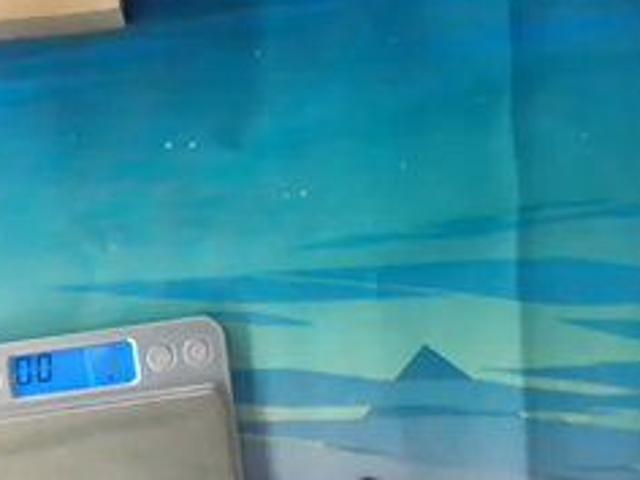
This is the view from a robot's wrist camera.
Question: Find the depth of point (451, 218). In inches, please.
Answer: 17.2

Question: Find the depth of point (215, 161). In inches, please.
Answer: 16.7

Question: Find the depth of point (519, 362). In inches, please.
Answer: 17.4

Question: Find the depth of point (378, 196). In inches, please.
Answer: 17.1

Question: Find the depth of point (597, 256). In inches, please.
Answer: 17.5

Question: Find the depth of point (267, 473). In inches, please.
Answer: 17.1

